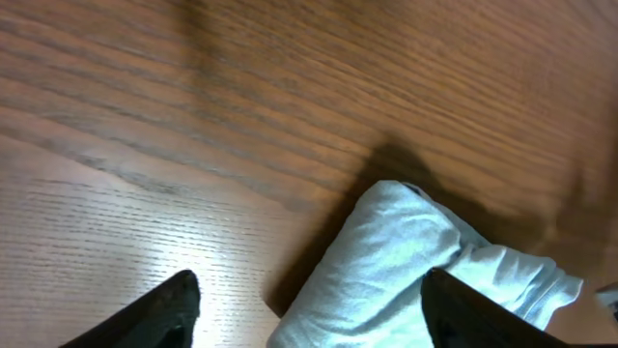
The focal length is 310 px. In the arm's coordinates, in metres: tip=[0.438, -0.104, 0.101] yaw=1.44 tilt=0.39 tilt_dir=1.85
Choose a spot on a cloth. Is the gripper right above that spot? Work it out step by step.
Cloth: pixel (404, 236)
Spot straight below the gripper: (248, 179)
Error right in the image ≈ 0.089 m
Error up in the image ≈ -0.036 m
Image right, in the arm's axes = (cos(yaw), sin(yaw)) = (cos(1.44), sin(1.44)) = (0.130, 0.991)
Image up, in the arm's axes = (-sin(yaw), cos(yaw)) = (-0.991, 0.130)
Move = error right · image right + error up · image up = 0.089 · (0.130, 0.991) + (-0.036) · (-0.991, 0.130) = (0.047, 0.084) m
New position = tip + move = (0.438, -0.104) + (0.047, 0.084) = (0.485, -0.020) m
Distance to move = √(0.047² + 0.084²) = 0.096 m
Lined up (within 0.02 m)? 0.096 ≥ 0.02, so no
